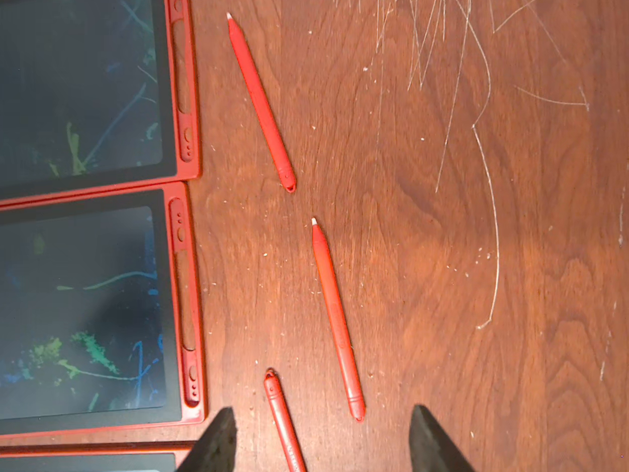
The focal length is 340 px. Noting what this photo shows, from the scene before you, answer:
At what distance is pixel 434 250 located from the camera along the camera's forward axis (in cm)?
20.1

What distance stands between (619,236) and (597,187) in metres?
0.029

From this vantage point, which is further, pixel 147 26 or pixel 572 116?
pixel 147 26

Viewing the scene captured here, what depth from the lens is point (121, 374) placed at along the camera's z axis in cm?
22.1

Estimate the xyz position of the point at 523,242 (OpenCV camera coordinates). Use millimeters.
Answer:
(124, 4, 195)

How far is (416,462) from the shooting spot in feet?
0.293

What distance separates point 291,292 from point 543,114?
0.182m

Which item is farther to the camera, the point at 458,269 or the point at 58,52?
the point at 58,52

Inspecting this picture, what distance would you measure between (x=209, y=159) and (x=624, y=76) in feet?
0.843

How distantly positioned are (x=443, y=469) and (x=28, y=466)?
278 mm

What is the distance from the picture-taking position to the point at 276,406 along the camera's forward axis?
8.11 inches

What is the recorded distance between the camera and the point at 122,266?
0.223 metres

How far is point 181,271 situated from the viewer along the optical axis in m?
0.222

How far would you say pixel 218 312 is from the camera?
21.6 cm

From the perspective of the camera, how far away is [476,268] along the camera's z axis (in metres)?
0.198

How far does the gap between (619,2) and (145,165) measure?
30.7cm

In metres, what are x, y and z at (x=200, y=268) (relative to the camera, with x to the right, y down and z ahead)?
(-0.073, 0.019, 0.220)

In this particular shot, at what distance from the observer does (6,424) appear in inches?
9.00

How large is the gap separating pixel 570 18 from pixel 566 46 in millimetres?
16

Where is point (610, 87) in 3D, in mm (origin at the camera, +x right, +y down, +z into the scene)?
(176, -82, 194)
